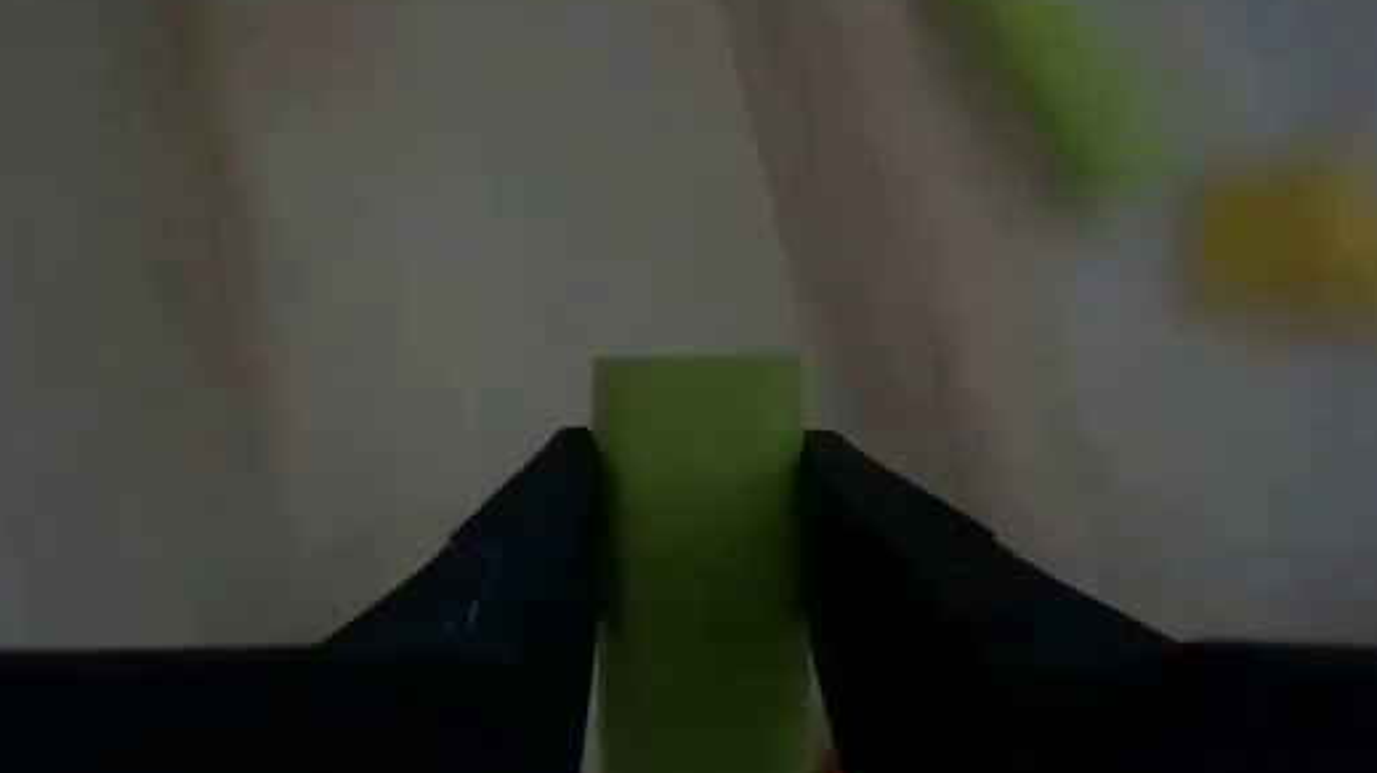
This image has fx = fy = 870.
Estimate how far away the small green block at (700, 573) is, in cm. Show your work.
True size ≈ 2.0 cm
Edge pixels: (614, 575), (795, 572)
Apparent size = √((795 − 614)² + (575 − 572)²) = 181 px
Depth = focal length × true size ÷ apparent size = 870 × 2.0 ÷ 181 = 9.6 cm
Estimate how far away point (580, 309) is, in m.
0.186
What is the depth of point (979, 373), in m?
0.191
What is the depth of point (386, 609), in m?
0.064
